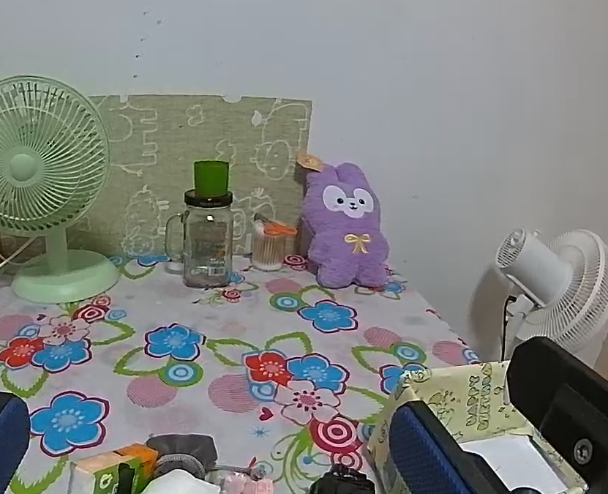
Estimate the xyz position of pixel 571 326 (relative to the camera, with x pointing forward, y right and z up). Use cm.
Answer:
(75.6, 53.0, -14.0)

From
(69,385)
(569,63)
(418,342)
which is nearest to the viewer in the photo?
(69,385)

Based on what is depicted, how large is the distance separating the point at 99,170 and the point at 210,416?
338 mm

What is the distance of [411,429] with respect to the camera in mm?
102

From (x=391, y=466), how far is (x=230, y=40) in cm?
66.9

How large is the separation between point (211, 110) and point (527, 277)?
677 millimetres

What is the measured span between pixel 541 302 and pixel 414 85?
0.50 m

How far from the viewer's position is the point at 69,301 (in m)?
0.59

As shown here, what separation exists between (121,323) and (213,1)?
1.777 ft

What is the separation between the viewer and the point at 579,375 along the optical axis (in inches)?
3.39

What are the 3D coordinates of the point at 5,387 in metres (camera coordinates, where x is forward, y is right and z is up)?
(0.389, -0.315, -0.152)

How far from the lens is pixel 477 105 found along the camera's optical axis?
2.830ft

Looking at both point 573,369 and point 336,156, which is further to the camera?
point 336,156

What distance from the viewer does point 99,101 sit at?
0.67 m

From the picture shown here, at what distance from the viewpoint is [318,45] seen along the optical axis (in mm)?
743

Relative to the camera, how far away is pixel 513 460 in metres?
0.38

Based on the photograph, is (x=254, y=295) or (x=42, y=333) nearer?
(x=42, y=333)

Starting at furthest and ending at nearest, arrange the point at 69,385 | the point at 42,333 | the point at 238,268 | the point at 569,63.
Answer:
the point at 569,63
the point at 238,268
the point at 42,333
the point at 69,385

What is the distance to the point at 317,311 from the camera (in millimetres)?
651

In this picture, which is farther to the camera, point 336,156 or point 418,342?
point 336,156

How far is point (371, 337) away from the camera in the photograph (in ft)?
1.96

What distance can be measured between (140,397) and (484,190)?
2.666 ft

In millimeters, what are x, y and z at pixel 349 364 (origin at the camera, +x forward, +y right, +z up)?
(529, 58, -140)
